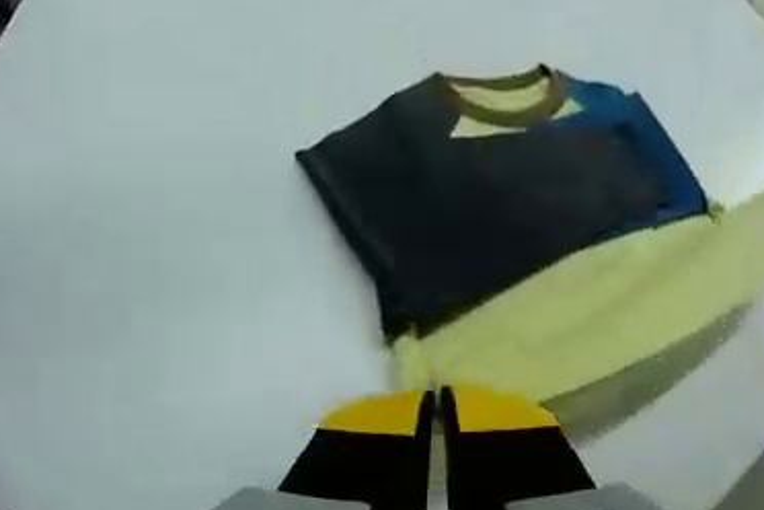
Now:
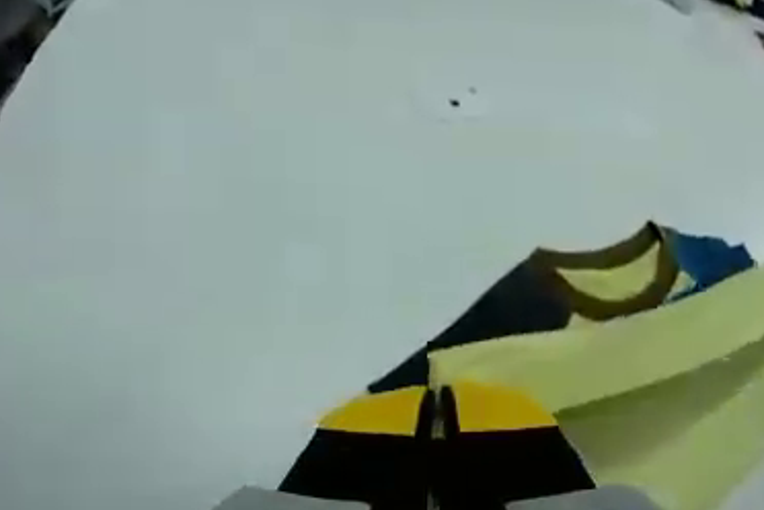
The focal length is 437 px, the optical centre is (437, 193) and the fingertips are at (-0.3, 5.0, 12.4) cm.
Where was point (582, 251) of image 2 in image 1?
[478, 78]
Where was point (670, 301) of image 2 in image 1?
[555, 121]
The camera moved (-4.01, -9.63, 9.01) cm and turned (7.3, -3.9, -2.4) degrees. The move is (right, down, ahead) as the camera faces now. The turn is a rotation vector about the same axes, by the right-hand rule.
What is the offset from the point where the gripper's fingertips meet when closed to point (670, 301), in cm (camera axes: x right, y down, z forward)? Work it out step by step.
Same point in image 1: (555, 121)
Lens distortion: too large to triangulate
Depth ≈ 28.9 cm
Right of the camera ≈ 17.6 cm
Down from the camera ≈ 8.2 cm
Offset = (right, down, depth) - fingertips = (17.6, 8.2, 28.9) - (-0.3, 5.0, 12.4) = (17.9, 3.2, 16.5) cm
Between the fingers? no
